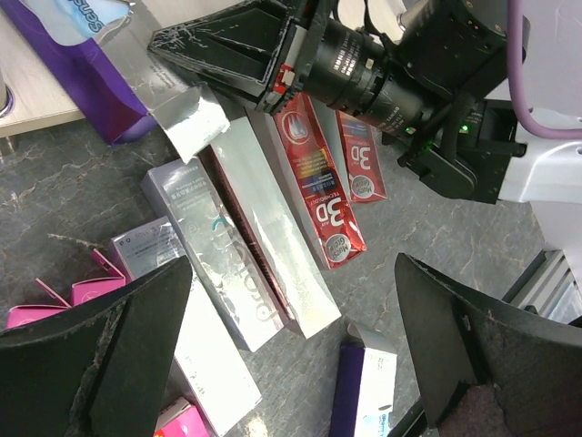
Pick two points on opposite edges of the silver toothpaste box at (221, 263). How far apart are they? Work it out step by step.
Physical size ≈ 16.8 cm
Edges: (165, 165), (266, 342)
Size in the image = √((266 − 165)² + (342 − 165)²) = 204 px
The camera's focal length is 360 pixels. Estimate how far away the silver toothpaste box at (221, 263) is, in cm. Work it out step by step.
Depth = focal length × physical size / size in the image = 360 × 16.8 / 204 = 29.6 cm
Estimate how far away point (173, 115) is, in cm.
24.1
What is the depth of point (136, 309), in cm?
9.9
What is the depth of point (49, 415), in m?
0.067
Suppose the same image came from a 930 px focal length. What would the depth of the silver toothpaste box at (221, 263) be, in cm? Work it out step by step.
Depth = focal length × physical size / size in the image = 930 × 16.8 / 204 = 76.6 cm
